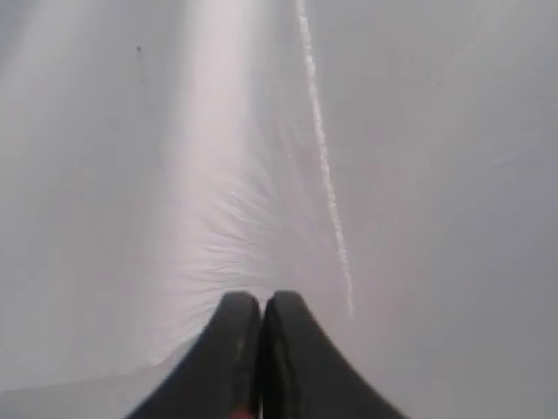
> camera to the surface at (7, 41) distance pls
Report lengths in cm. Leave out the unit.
63.6
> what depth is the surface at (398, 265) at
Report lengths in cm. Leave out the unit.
66.5
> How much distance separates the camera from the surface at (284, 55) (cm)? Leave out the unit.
62.9
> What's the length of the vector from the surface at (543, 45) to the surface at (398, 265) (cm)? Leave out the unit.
23.1
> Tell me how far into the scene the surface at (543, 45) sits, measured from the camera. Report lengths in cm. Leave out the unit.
59.1
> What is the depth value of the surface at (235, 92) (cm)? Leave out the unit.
62.9
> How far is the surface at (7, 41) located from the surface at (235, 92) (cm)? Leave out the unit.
22.0
